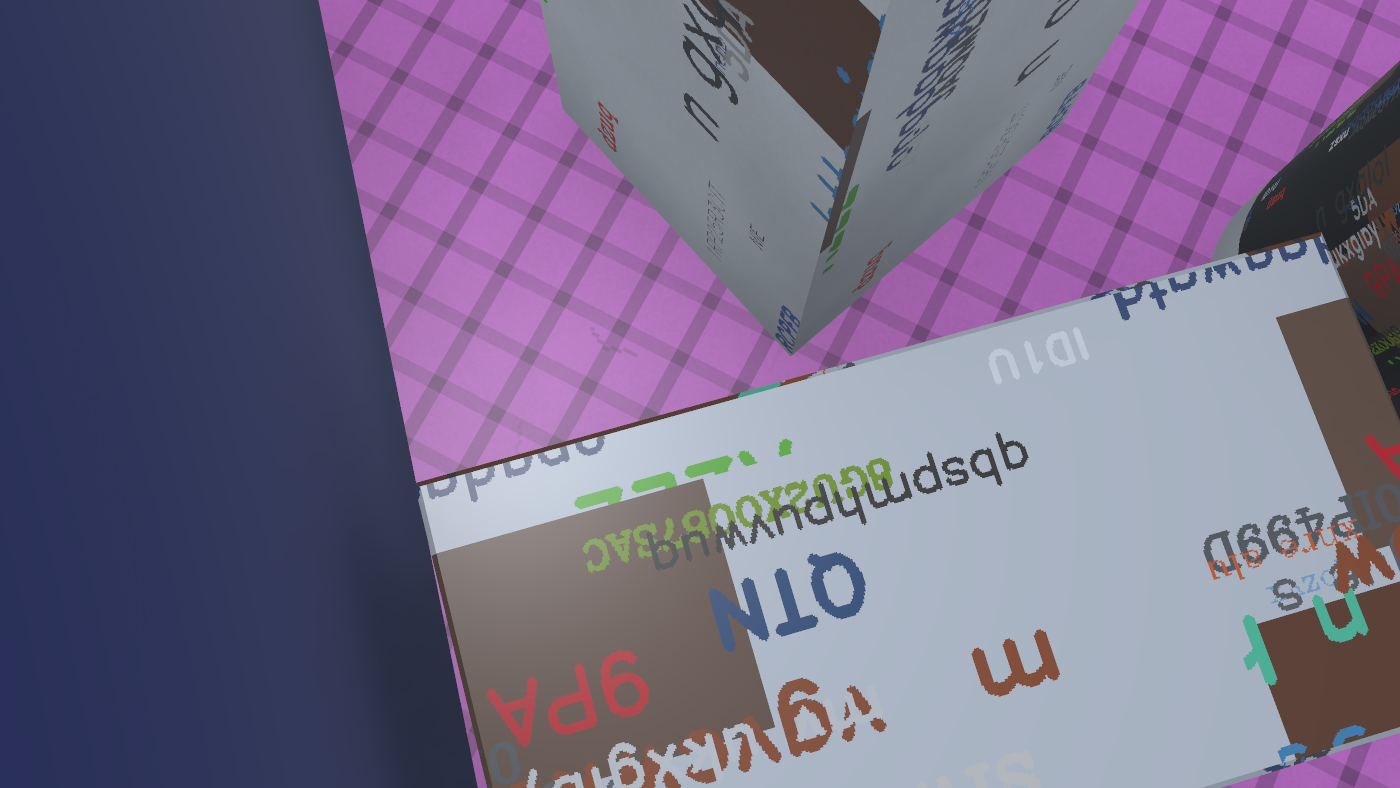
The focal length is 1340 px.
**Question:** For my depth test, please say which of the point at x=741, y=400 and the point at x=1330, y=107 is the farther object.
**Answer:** point at x=1330, y=107

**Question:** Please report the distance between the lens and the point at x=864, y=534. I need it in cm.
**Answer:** 17.7

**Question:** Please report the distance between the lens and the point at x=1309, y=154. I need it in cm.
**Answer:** 22.6

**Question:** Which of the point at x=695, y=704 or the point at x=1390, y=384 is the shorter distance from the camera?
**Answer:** point at x=695, y=704

